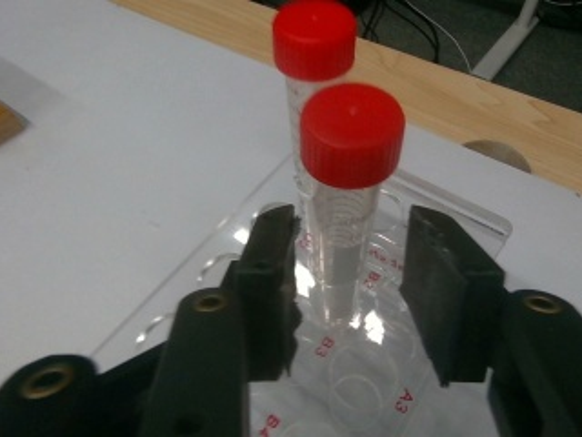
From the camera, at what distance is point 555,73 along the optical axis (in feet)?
3.977

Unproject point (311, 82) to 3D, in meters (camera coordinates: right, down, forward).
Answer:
(0.005, -0.034, 0.099)

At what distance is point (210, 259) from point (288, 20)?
13.7 centimetres

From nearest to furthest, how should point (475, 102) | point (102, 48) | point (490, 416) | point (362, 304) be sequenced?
point (362, 304) → point (490, 416) → point (475, 102) → point (102, 48)

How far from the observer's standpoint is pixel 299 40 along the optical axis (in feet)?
0.303

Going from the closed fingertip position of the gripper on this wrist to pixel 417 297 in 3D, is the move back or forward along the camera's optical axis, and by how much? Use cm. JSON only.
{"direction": "back", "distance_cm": 2.1}

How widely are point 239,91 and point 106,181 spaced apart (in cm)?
10.8

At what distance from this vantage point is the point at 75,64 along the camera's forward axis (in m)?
0.320

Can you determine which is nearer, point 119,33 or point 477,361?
point 477,361

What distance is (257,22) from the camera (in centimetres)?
37.5

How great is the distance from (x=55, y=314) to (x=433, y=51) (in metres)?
1.424

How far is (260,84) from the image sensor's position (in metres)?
0.287

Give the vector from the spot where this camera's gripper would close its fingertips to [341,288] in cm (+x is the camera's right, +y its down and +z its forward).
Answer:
(0.0, 1.4, 0.1)

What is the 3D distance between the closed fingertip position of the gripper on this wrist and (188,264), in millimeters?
118

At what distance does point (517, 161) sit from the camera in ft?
0.831

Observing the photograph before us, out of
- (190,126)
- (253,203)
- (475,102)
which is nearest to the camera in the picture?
(253,203)

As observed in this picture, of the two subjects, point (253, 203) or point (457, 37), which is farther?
point (457, 37)

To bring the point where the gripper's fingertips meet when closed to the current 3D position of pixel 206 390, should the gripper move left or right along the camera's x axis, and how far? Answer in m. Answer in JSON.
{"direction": "left", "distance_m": 0.026}

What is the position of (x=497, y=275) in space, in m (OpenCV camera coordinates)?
(0.037, 0.010, 0.069)

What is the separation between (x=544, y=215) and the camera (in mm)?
205

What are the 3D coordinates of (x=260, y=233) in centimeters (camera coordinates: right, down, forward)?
(-0.6, 0.3, 8.7)

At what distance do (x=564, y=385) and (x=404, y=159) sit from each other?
0.649 feet

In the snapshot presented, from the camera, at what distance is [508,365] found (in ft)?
0.221

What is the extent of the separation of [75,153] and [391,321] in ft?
0.782

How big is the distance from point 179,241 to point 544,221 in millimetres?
196

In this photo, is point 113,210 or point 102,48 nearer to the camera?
point 113,210

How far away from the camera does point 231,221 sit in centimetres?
22.0
